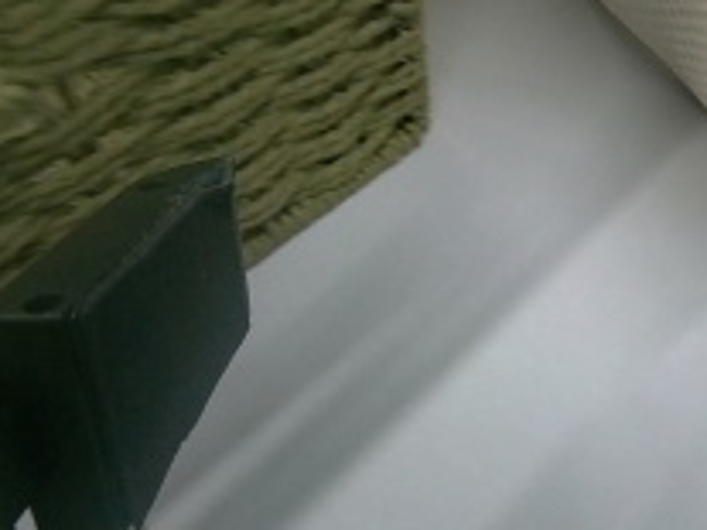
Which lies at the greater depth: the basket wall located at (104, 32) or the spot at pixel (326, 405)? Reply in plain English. Out of the basket wall located at (104, 32) and the spot at pixel (326, 405), the one further from the camera is the spot at pixel (326, 405).
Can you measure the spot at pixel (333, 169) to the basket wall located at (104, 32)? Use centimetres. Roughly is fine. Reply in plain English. Going straight from the spot at pixel (333, 169) to the basket wall located at (104, 32) covers 7cm.
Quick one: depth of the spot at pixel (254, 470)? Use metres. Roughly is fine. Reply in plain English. In this image, the depth of the spot at pixel (254, 470) is roughly 0.16m.
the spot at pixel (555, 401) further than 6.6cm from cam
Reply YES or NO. YES.
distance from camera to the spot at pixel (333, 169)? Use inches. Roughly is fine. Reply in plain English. From the lens, the spot at pixel (333, 169) is about 7in away.
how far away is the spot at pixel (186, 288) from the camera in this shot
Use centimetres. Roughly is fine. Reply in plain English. The camera sees the spot at pixel (186, 288) at a depth of 9cm.
